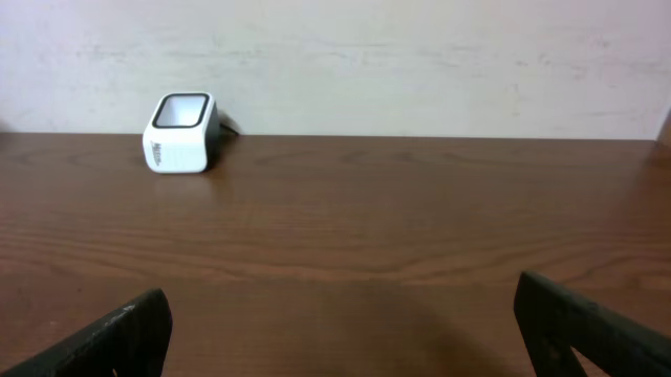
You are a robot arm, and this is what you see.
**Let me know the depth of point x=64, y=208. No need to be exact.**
Approximately 42 centimeters.

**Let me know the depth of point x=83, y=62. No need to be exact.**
Approximately 56 centimeters.

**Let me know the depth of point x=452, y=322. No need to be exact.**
Approximately 28 centimeters.

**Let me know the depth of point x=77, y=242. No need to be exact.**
Approximately 37 centimeters.

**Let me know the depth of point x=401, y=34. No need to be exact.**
Approximately 52 centimeters.

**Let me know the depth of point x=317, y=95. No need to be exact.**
Approximately 57 centimeters.

